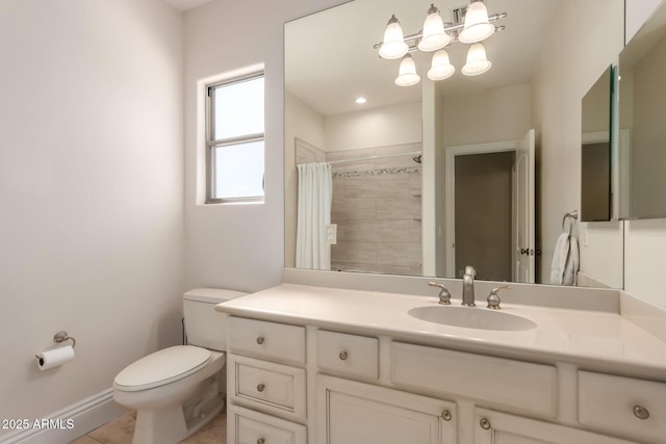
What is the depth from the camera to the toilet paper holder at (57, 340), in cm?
158.3
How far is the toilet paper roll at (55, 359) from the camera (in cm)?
150.2
